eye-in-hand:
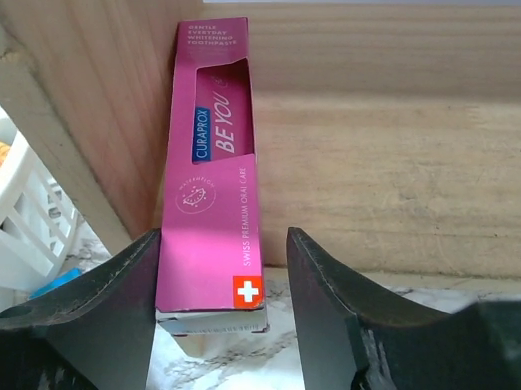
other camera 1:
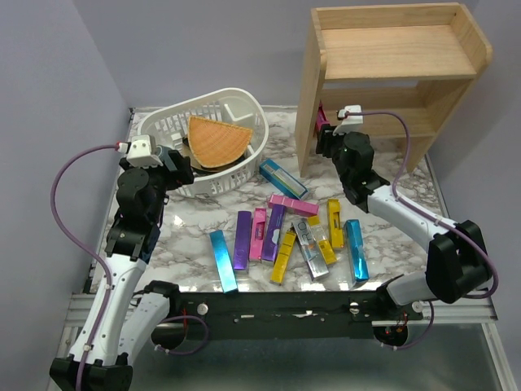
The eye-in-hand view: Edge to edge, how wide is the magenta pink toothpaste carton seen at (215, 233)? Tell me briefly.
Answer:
My estimate is 0.034 metres.
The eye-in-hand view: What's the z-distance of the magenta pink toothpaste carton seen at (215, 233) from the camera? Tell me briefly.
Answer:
I'd estimate 0.136 metres.
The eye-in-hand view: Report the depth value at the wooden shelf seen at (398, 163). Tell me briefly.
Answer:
It's 0.194 metres away.
